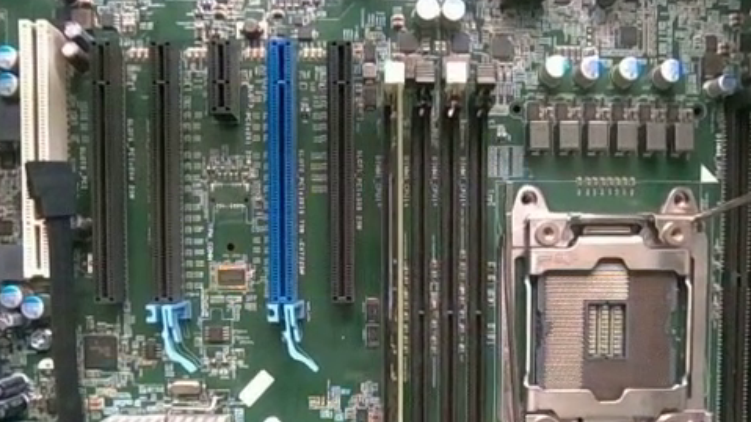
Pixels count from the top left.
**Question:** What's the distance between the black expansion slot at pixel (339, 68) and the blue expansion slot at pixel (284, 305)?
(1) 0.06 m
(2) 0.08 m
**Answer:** 2

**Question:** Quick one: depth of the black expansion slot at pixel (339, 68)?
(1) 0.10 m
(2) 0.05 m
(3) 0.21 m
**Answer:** 3

